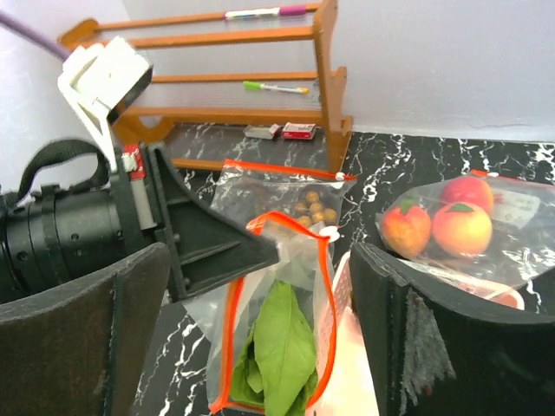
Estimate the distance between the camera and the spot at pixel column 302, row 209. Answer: 56.2 centimetres.
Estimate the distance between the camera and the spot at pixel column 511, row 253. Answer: 40.5 centimetres.
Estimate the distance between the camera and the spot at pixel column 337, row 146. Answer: 64.0 centimetres.
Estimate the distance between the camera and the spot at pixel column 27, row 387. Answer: 6.5 centimetres.
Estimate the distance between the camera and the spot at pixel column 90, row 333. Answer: 8.6 centimetres.
